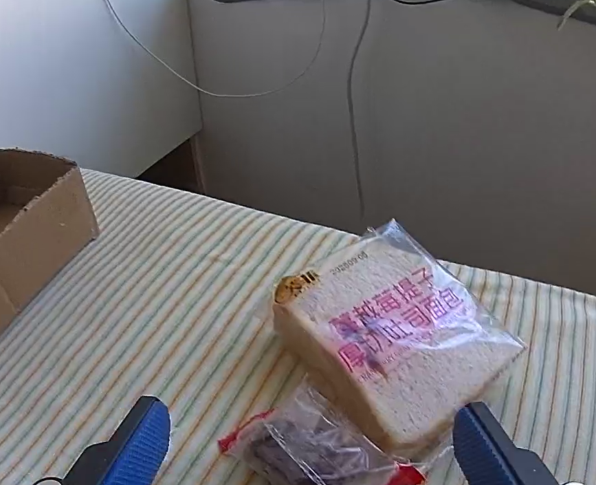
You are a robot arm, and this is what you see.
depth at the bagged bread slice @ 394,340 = 18.9 cm
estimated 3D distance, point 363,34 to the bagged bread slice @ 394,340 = 48.0 cm
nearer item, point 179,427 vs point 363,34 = point 179,427
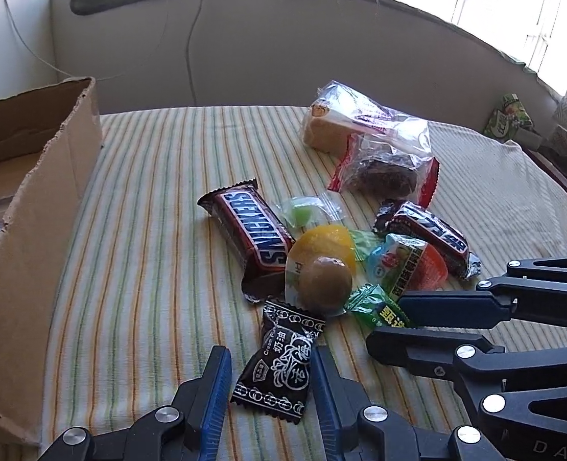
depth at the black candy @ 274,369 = 11.3 cm
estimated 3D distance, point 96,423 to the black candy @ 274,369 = 7.6 cm
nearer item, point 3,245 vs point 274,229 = point 3,245
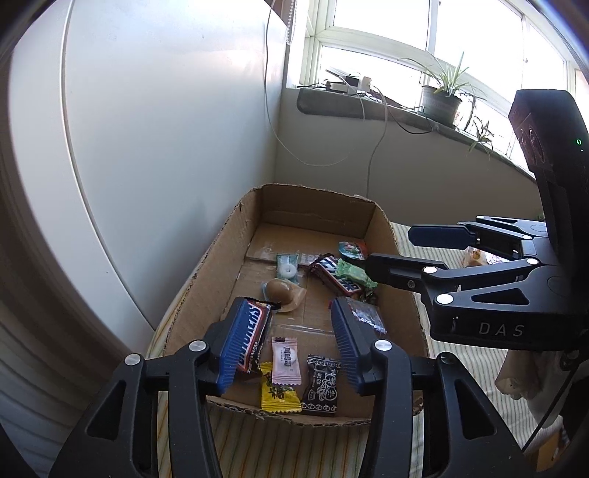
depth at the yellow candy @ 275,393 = 13.9 cm
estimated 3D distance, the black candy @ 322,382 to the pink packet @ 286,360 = 3.4 cm
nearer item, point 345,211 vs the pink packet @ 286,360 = the pink packet @ 286,360
